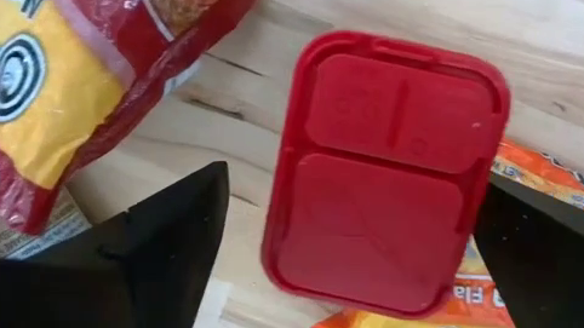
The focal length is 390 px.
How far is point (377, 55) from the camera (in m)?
0.084
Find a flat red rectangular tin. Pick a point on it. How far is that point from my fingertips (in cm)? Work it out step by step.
Where the fingertips would meet: at (349, 181), depth ≈ 10.9 cm
Flat red rectangular tin: at (384, 173), depth ≈ 8.7 cm
Forward = object depth − fingertip depth = 8.7 − 10.9 = -2.2 cm
Right of the fingertips ≈ 0.6 cm
Down from the fingertips ≈ -0.5 cm
Straight-line distance = √(forward² + right² + down²) = √((-2.2)² + 0.6² + (-0.5)²) = 2.3 cm
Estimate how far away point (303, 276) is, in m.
0.095
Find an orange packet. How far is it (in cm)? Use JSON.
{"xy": [480, 308], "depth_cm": 15.2}
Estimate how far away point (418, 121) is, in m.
0.085
